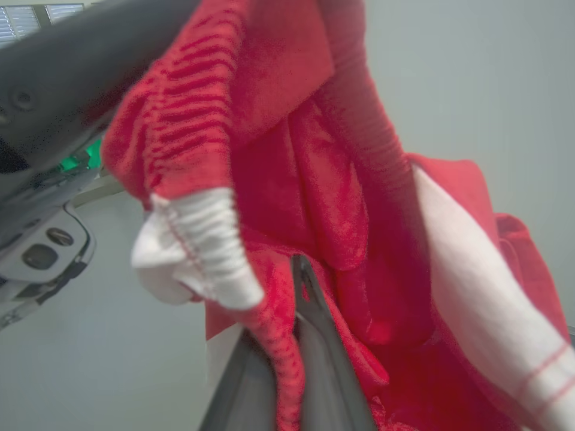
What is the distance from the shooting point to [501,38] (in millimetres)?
523

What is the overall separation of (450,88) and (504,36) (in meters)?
0.114

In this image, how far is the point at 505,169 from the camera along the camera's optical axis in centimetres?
58.4

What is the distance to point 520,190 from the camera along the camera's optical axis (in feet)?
1.895

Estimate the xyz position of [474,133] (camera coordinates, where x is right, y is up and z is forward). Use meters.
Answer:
(0.377, 0.166, 0.602)

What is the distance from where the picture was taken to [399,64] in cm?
65.5

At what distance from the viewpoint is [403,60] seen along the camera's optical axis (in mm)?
645

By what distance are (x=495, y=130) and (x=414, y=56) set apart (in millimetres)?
223

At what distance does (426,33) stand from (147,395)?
0.927 metres

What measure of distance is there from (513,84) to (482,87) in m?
0.050

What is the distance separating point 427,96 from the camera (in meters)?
0.638

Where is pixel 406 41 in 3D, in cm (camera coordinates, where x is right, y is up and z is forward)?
(24.6, 35.9, 62.8)

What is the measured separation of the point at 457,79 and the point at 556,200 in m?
0.299

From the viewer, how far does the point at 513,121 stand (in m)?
0.550

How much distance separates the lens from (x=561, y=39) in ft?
1.538

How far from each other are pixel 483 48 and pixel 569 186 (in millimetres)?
296

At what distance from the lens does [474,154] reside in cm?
61.3

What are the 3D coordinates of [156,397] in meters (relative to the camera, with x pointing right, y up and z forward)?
(-0.271, -0.376, 0.570)
